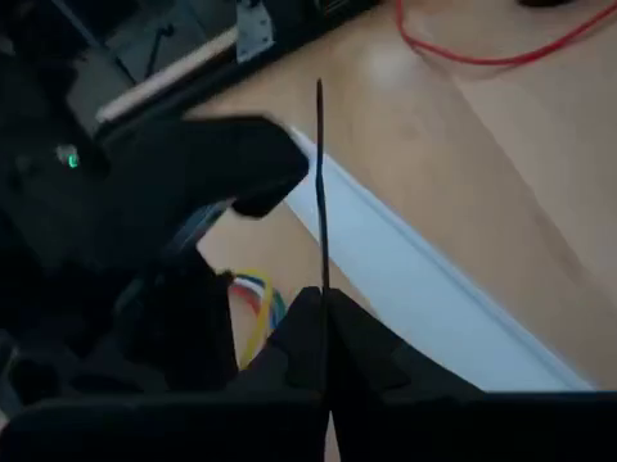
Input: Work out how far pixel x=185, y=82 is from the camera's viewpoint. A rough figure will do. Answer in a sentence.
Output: That's 57 centimeters.
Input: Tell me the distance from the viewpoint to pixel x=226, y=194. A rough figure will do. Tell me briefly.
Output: 10 centimeters or so.
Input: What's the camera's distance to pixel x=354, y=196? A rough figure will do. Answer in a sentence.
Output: I'd estimate 32 centimeters.
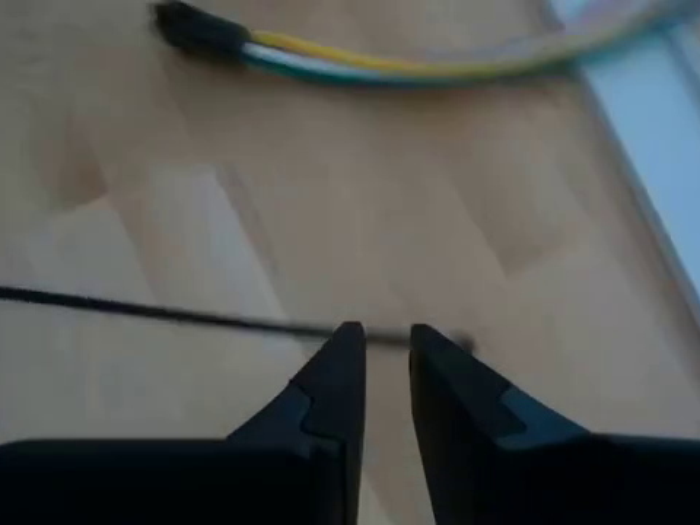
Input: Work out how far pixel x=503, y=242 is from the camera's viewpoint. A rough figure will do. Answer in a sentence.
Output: That's 20 centimeters.
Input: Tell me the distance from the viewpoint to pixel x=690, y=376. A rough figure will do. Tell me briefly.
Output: 19 centimeters or so.
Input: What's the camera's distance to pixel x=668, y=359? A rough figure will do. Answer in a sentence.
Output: I'd estimate 19 centimeters.
